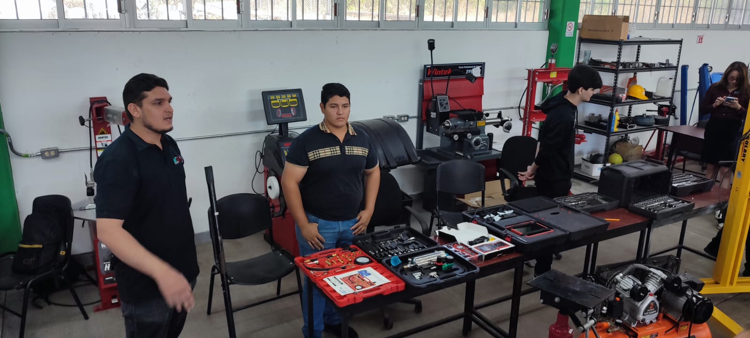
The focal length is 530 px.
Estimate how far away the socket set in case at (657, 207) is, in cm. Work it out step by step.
Edges: (634, 213), (689, 201)
Real size ≈ 32.7 cm
Size in pixels = √((689 - 634)² + (213 - 201)²) = 56 px
Depth = focal length · real size / size in pixels = 530 · 32.7 / 56 = 309.5 cm
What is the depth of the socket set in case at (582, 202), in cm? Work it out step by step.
Edges: (554, 199), (618, 205)
Real size ≈ 38.0 cm
Size in pixels = √((618 - 554)² + (205 - 199)²) = 64 px
Depth = focal length · real size / size in pixels = 530 · 38.0 / 64 = 314.7 cm
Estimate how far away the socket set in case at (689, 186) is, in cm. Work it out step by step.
Edges: (671, 185), (713, 185)
Real size ≈ 27.7 cm
Size in pixels = 713 - 671 = 42 px
Depth = focal length · real size / size in pixels = 530 · 27.7 / 42 = 349.5 cm
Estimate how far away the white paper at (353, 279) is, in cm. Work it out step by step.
Edges: (324, 279), (390, 281)
Real size ≈ 26.9 cm
Size in pixels = √((390 - 324)² + (281 - 279)²) = 66 px
Depth = focal length · real size / size in pixels = 530 · 26.9 / 66 = 216.0 cm
